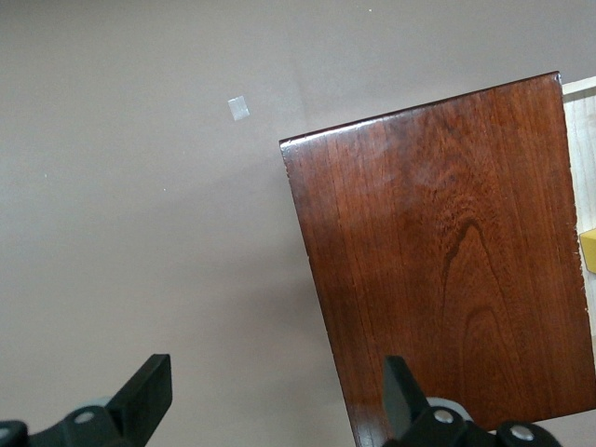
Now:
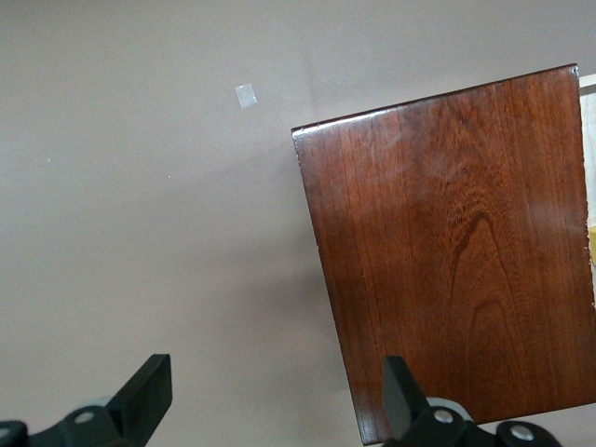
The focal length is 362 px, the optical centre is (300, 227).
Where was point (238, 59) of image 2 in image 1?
[230, 72]
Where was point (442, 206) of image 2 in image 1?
[431, 214]
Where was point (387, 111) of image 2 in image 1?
[374, 121]
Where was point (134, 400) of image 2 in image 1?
on the gripper
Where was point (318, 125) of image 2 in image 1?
[305, 136]
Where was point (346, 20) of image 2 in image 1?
[336, 32]
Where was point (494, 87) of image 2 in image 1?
[478, 95]
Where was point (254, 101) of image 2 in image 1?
[247, 114]
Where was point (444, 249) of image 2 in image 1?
[434, 256]
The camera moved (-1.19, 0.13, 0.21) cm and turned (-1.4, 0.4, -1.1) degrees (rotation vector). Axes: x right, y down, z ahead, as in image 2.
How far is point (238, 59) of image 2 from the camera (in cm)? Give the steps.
Same point in image 1: (230, 72)
Lens distortion: small
With the camera's turn undone = (230, 72) rotated by (1.4, -0.4, 1.1) degrees = (230, 60)
Parallax in x = 230 - 238 = -8 px, too small to triangulate
Depth ≈ 50.9 cm
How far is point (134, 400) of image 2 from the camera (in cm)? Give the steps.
Same point in image 1: it moves with the camera, so can't triangulate
Depth ≈ 11.8 cm
